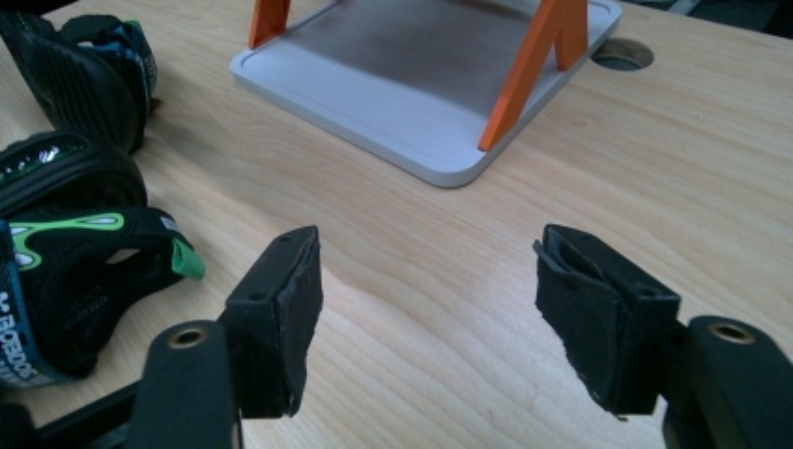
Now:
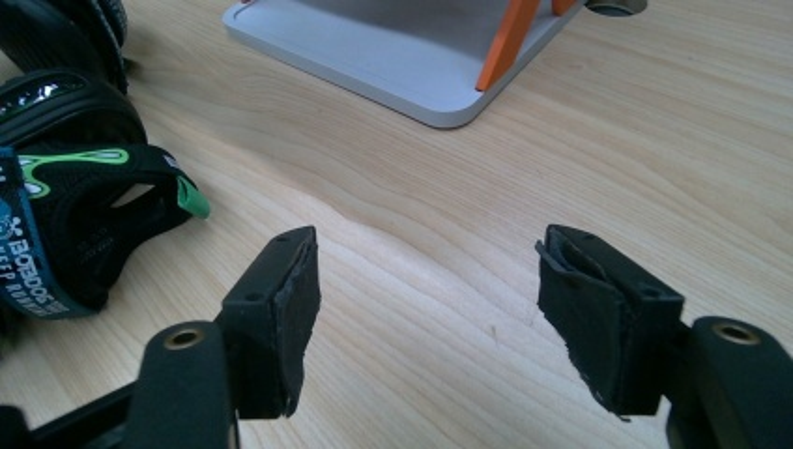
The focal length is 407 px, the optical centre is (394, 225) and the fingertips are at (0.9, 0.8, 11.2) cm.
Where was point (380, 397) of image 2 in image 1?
out of view
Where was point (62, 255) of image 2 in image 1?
[49, 327]
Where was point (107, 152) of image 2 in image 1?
[103, 217]
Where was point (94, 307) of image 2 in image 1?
[81, 375]
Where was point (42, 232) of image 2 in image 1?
[29, 306]
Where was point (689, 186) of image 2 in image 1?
[697, 257]
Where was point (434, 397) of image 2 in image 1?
out of view
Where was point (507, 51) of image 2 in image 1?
[512, 109]
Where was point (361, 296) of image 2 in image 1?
[355, 370]
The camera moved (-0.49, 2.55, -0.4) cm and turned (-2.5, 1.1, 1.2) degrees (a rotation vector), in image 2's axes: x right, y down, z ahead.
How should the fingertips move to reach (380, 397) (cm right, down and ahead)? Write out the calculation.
In image 1: out of view, so can't triangulate
Depth by eye: about 16.9 cm
Right of the camera = (x - centre x) * depth / focal length = (380 - 394) * 16.9 / 407 = -0.6 cm
Down from the camera = (y - centre y) * depth / focal length = (397 - 225) * 16.9 / 407 = 7.1 cm
Offset = (right, down, depth) - fingertips = (-0.6, 7.1, 16.9) - (0.9, 0.8, 11.2) = (-1.5, 6.3, 5.7) cm
Between the fingers? no
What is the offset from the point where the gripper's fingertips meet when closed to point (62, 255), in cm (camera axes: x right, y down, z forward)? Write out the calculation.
In image 1: (49, 327)
Lens distortion: small
Corrected for the turn = (49, 327) rotated by (2.5, -1.1, -1.2) degrees = (41, 317)
Parallax in y = 317 - 255 = 62 px
Pixels from centre = 317 - 225 = 92 px
Depth = (focal length * move down - pixels from centre * move ahead) / parallax = (407 * 2.55 - 92 * (-0.4)) / 62 = (1037.85 - (-36.8)) / 62 = 1074.65 / 62 = 17.3 cm
Right of the camera: about -14.3 cm
Down from the camera: about 1.3 cm
Offset = (right, down, depth) - fingertips = (-14.3, 1.3, 17.3) - (0.9, 0.8, 11.2) = (-15.2, 0.5, 6.1) cm
Between the fingers? no
